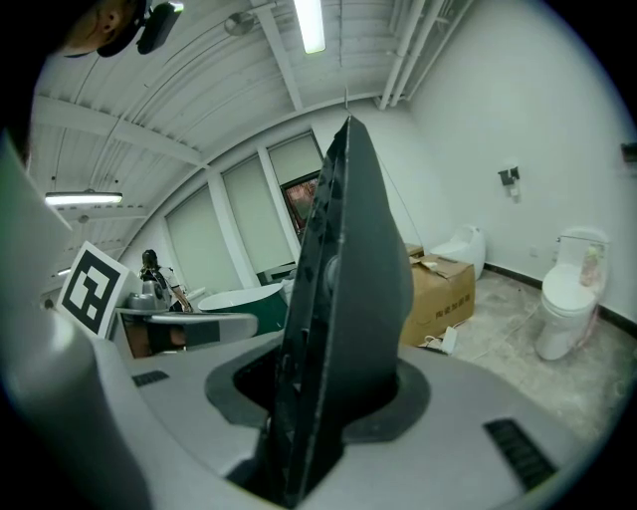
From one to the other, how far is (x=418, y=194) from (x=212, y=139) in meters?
3.067

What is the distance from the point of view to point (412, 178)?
1709 mm

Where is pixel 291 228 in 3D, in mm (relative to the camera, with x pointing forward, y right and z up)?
(2069, -407, 396)

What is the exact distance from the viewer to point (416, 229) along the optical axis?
1816 mm

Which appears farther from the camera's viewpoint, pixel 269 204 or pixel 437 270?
pixel 269 204

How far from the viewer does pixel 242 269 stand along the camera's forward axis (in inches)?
86.46

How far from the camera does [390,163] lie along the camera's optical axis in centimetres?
172.5

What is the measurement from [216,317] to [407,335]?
3.866ft

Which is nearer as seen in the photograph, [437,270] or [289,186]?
[437,270]

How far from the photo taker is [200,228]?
7.342ft

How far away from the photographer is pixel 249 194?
212.6 centimetres

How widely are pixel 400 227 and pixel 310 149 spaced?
68.18 inches

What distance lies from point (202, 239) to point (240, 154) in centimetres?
157.6

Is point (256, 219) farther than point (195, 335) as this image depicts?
Yes

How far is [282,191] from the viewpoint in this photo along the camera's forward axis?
213.5 centimetres

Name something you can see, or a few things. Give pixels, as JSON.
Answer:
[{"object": "nozzle", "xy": [332, 273]}]

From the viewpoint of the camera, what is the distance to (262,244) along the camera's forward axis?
223.9 cm

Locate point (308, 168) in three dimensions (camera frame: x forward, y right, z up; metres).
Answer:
(2.037, -0.178, 1.305)
